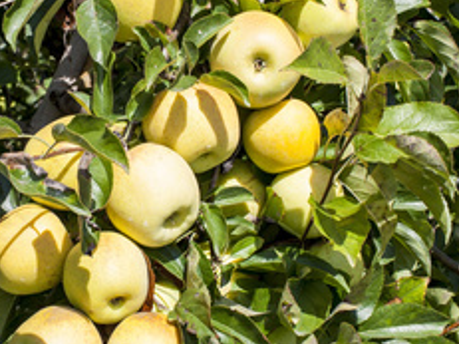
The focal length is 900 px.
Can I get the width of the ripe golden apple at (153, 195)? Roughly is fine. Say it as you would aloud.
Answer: seven centimetres
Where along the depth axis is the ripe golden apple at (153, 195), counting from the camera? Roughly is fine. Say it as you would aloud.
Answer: sixty-two centimetres
